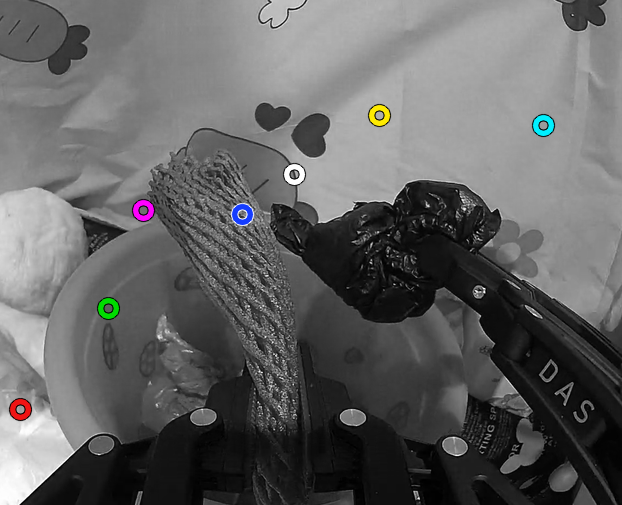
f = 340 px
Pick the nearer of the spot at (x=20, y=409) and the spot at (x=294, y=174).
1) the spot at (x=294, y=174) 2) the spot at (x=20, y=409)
2) the spot at (x=20, y=409)
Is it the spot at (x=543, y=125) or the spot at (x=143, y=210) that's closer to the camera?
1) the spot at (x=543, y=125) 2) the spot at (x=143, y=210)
1) the spot at (x=543, y=125)
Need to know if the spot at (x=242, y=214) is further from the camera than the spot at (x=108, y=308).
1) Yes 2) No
2) No
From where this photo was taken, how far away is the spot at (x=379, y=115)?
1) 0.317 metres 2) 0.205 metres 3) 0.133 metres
1) 0.317 metres
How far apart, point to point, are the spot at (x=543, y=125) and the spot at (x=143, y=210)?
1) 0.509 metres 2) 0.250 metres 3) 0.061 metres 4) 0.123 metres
1) 0.509 metres
